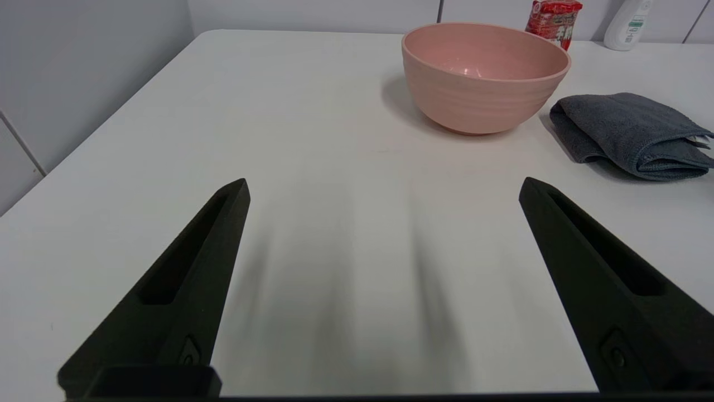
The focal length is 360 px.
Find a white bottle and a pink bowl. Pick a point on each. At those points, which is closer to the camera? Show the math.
White bottle: at (626, 28), depth: about 53.2 cm
Pink bowl: at (502, 91), depth: about 28.0 cm
Depths: 28.0 < 53.2
Closer to the camera: pink bowl
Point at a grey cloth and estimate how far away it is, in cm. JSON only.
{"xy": [621, 127], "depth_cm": 29.7}
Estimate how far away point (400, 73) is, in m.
0.464
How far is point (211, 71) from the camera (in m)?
0.460
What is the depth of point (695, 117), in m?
0.390
